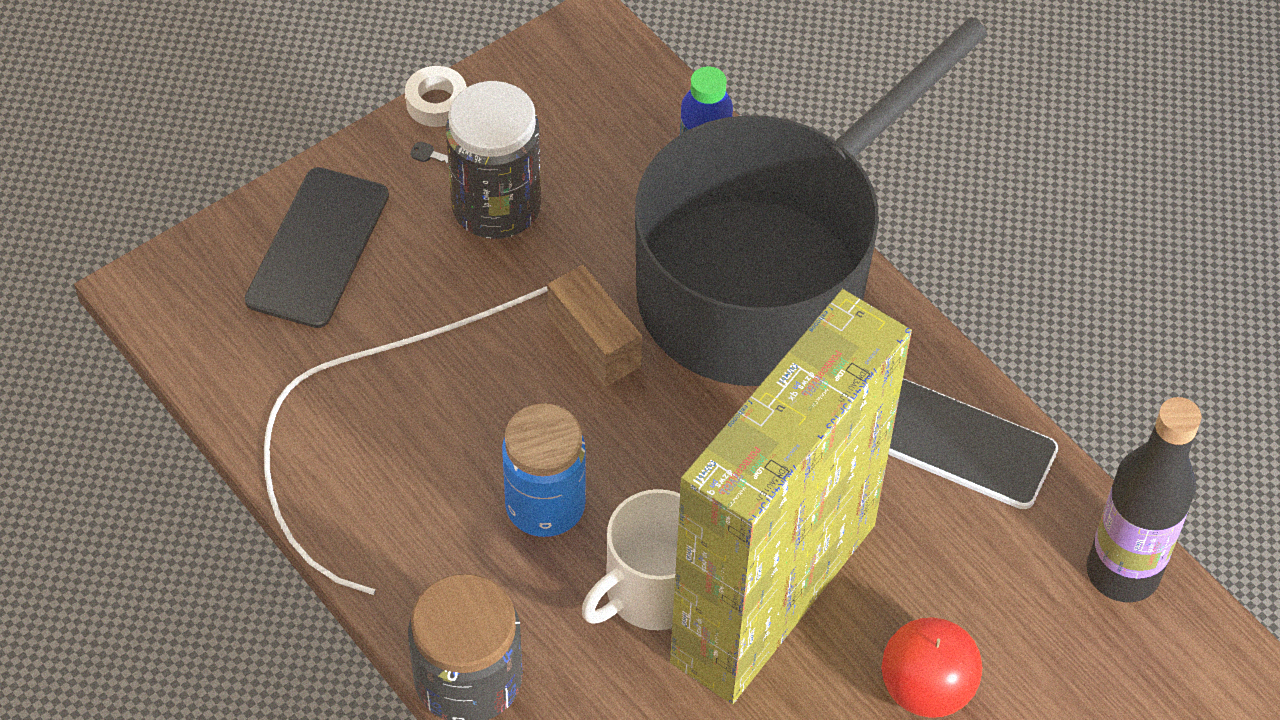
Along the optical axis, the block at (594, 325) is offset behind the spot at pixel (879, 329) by 0.9 ft.
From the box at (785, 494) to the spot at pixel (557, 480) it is 0.9 ft.
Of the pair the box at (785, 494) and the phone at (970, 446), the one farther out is the phone.
